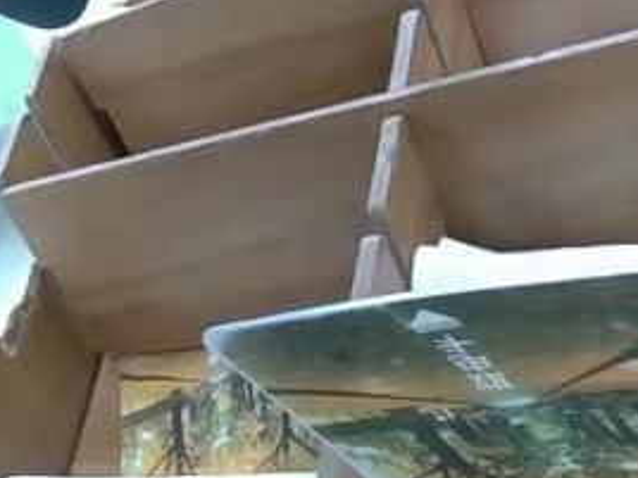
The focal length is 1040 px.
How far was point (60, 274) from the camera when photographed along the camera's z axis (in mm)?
236

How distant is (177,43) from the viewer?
0.808ft

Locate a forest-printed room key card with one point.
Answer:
(536, 403)

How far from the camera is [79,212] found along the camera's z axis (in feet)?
0.736

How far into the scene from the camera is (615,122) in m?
0.188

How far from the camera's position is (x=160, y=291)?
233 mm

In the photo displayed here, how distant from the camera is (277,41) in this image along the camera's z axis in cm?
24.0

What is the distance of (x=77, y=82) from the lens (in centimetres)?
25.8

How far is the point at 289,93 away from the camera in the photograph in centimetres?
24.7
